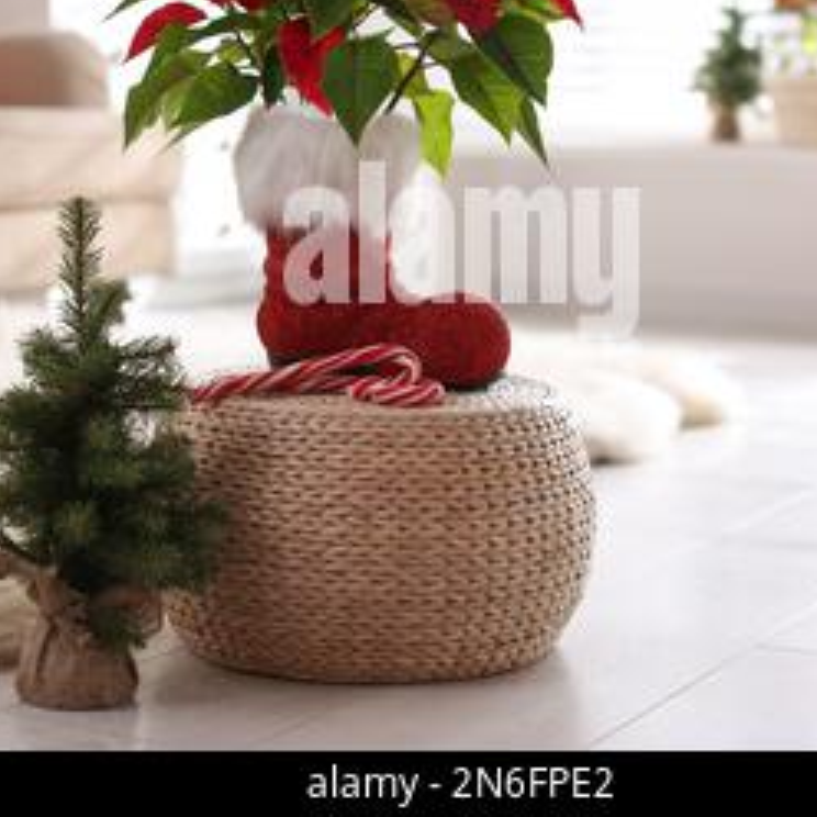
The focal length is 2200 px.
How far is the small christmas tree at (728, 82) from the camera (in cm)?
495.3
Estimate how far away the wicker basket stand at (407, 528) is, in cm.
172.5
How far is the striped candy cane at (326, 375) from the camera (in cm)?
177.3
